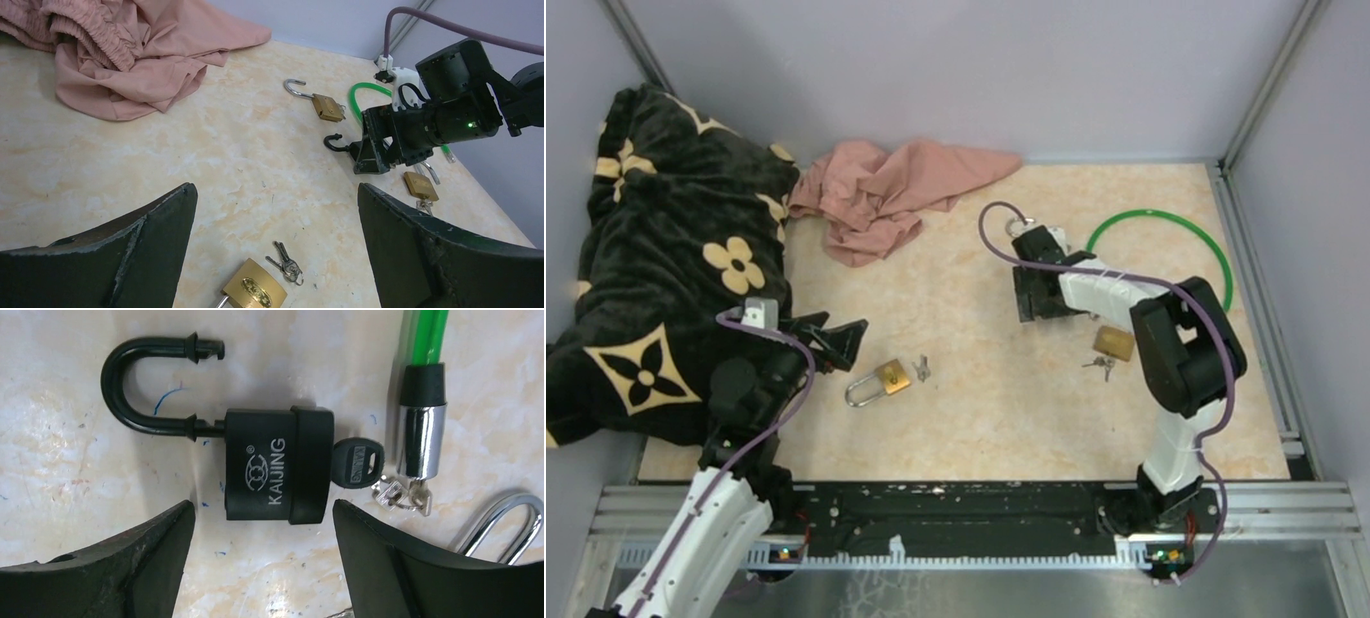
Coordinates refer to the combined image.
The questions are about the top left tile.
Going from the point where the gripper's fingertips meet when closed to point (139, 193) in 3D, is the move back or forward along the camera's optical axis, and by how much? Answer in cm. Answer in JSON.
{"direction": "forward", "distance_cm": 15.6}

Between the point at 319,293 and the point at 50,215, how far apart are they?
11.41 inches

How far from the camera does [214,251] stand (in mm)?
300

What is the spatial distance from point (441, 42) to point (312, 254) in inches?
30.67

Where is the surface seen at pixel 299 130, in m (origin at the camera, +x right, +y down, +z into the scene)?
(0.042, -0.042, 0.501)

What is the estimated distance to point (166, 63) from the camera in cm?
40.3

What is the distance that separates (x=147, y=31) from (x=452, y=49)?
40.1 cm

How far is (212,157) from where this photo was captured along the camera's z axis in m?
0.38

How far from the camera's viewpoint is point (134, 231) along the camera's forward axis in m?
0.08

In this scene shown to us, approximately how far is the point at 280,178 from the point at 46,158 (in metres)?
0.28

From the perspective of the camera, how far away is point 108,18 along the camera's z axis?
0.33 m

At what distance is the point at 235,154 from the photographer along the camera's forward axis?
0.40 metres

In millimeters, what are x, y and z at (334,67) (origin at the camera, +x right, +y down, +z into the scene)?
(157, -232, 743)

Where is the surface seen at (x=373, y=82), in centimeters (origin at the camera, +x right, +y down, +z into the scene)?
(27.7, -20.4, 79.5)

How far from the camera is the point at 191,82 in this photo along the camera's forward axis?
1.428 feet

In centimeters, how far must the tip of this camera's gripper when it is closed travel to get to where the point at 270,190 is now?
23.9

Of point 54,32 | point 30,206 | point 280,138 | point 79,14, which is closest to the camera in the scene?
point 30,206

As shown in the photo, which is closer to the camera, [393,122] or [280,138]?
[393,122]

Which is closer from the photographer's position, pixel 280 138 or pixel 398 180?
pixel 280 138

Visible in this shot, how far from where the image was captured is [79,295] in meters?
0.06

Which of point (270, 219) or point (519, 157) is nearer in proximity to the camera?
point (270, 219)

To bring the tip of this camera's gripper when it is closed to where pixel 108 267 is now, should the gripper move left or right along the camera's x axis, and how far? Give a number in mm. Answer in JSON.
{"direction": "left", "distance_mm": 44}

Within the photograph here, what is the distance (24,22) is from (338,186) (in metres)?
0.47

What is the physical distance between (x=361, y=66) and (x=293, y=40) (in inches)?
9.15

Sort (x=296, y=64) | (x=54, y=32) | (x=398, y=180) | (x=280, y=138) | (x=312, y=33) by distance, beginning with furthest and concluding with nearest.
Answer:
1. (x=312, y=33)
2. (x=296, y=64)
3. (x=398, y=180)
4. (x=280, y=138)
5. (x=54, y=32)

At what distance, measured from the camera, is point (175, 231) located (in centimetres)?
11.7

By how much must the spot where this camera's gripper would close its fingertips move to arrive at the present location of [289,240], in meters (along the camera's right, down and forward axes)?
(0.016, 0.089, 0.200)
